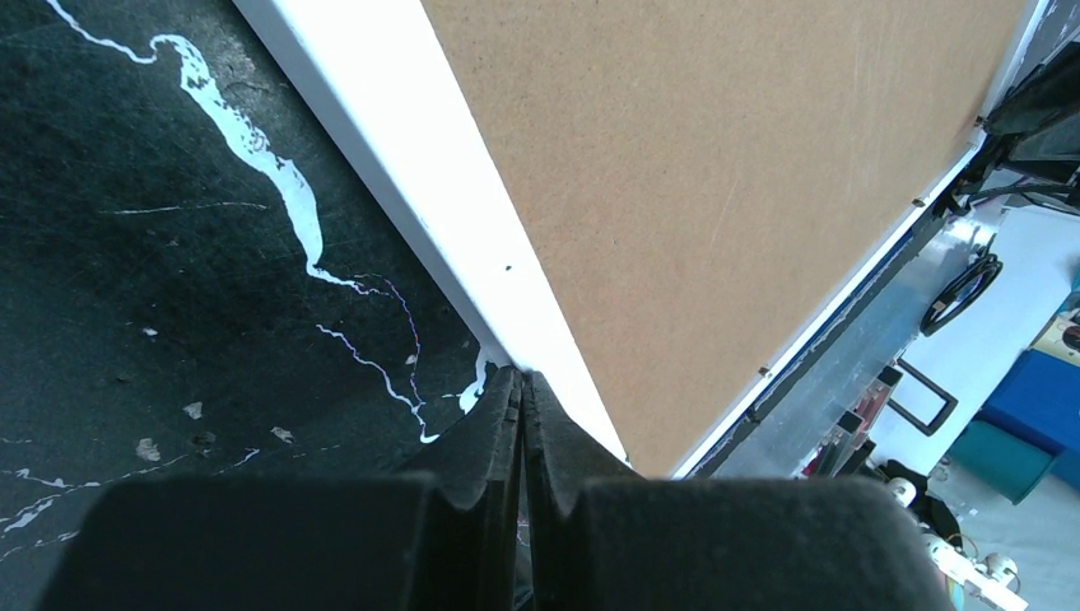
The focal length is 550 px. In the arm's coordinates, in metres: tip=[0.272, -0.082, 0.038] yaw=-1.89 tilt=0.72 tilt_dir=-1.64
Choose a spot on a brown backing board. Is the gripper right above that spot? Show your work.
Brown backing board: at (721, 134)
Going straight down, the gripper lands at: (496, 354)
Offset right in the image ≈ 0.096 m
Offset up in the image ≈ 0.037 m
Image right, in the arm's axes = (cos(yaw), sin(yaw)) = (cos(-1.89), sin(-1.89)) = (-0.314, -0.949)
Image up, in the arm's axes = (-sin(yaw), cos(yaw)) = (0.949, -0.314)
Move = offset right · image right + offset up · image up = 0.096 · (-0.314, -0.949) + 0.037 · (0.949, -0.314) = (0.005, -0.103) m
New position = tip + move = (0.272, -0.082) + (0.005, -0.103) = (0.277, -0.185) m
Distance to move = √(0.005² + (-0.103)²) = 0.103 m
Lined up (within 0.02 m)? 0.103 ≥ 0.02, so no
